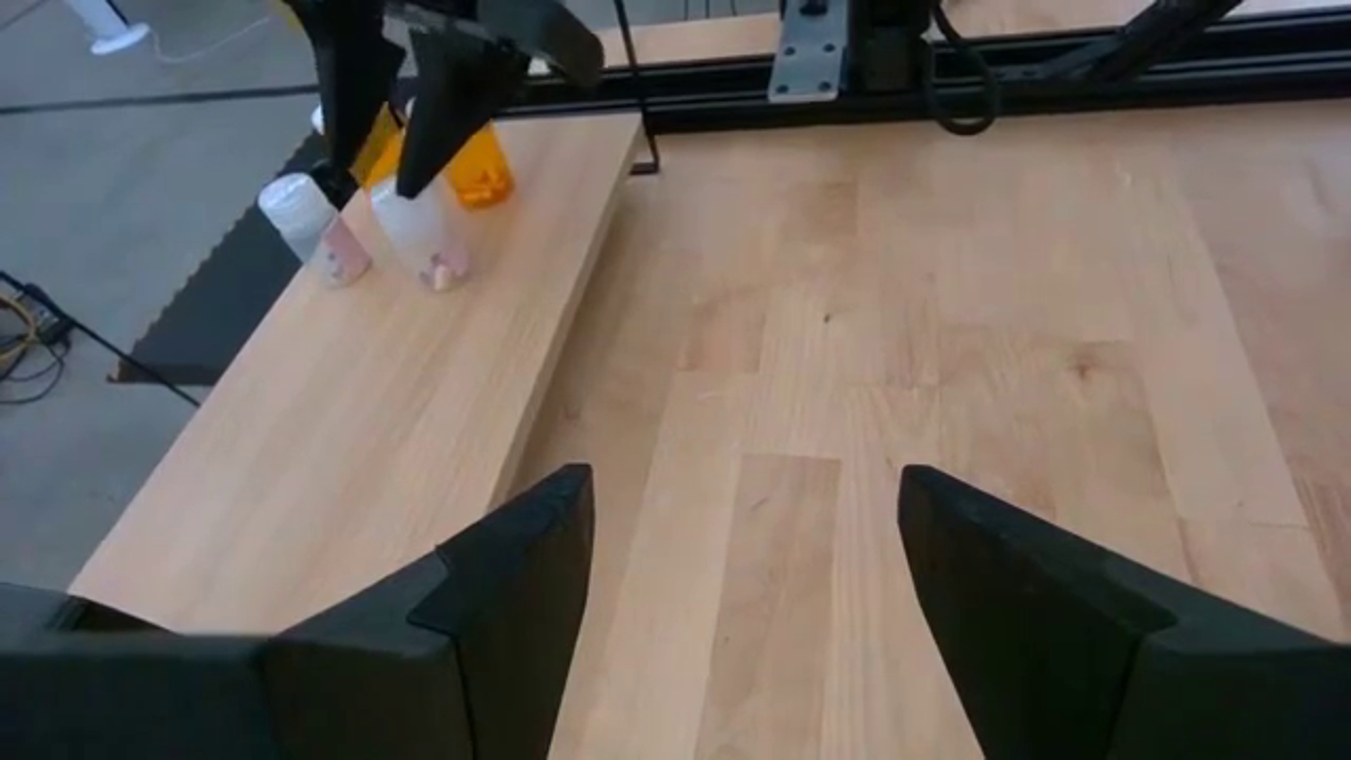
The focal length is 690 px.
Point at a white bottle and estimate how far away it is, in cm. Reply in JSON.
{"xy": [298, 210], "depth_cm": 37.4}
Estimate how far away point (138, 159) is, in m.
2.657
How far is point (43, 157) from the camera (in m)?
2.814
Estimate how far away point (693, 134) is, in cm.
52.3
